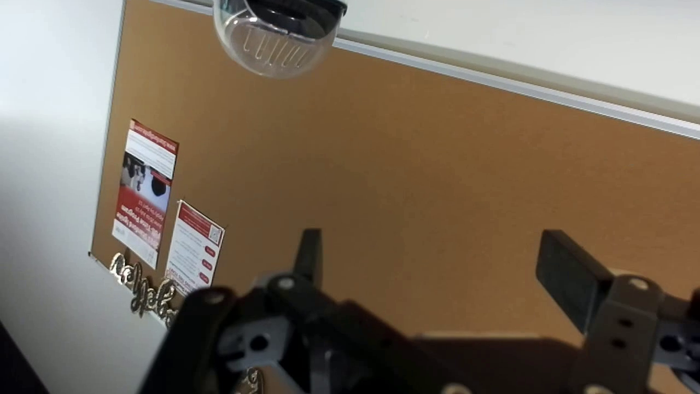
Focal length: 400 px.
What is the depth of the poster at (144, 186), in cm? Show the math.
Actual size ≈ 41.7 cm
Edges: (133, 251), (154, 131)
Size in the image = √((154 - 133)² + (251 - 131)²) = 122 px
Distance from the camera = focal length × actual size / size in the image = 400 × 41.7 / 122 = 136.7 cm
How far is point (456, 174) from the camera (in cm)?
76.1
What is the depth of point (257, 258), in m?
1.054
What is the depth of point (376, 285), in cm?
86.8
